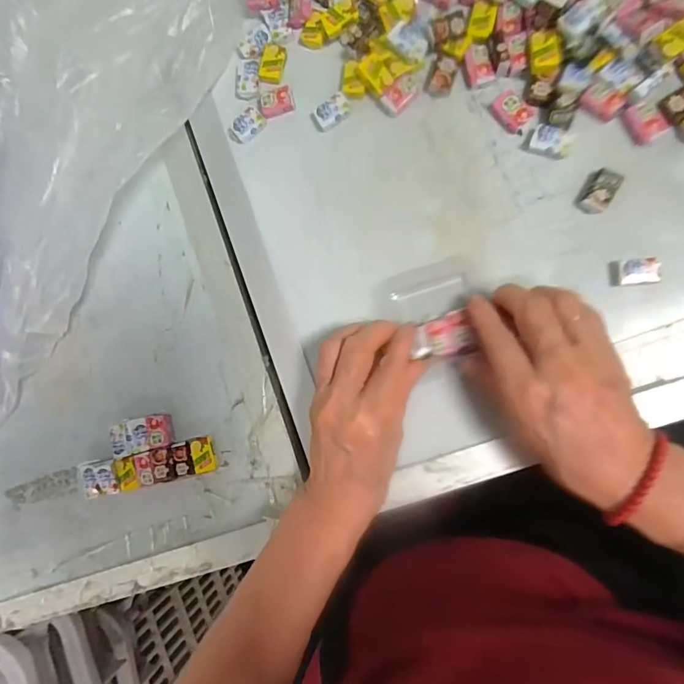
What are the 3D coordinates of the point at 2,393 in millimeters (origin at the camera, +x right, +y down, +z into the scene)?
(-275, 41, 365)

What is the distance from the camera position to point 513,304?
10.67 inches

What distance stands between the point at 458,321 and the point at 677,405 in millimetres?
147

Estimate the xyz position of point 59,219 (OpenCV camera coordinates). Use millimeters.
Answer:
(-206, -89, 329)

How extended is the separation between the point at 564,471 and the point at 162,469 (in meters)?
0.28

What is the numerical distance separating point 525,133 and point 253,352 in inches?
9.90

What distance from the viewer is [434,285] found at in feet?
1.05

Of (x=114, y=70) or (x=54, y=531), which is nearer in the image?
(x=114, y=70)

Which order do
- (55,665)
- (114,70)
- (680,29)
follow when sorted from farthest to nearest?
(55,665), (114,70), (680,29)

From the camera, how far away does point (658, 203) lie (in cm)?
30.1

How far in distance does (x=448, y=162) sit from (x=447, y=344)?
0.432 feet

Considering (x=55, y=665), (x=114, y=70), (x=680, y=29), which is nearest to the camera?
(x=680, y=29)

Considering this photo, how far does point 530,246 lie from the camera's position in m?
0.31

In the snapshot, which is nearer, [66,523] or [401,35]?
[401,35]

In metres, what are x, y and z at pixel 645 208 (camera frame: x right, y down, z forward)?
(0.203, -0.089, 0.302)

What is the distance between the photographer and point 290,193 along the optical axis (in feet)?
1.11

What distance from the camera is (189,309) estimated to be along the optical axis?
0.36 m

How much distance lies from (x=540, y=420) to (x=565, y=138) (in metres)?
0.20

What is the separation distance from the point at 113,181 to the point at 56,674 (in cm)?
51.8

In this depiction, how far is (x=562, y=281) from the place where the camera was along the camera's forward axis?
1.015ft

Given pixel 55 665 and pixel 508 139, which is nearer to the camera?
pixel 508 139

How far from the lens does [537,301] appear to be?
10.29 inches

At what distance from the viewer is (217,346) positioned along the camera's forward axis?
0.35 meters
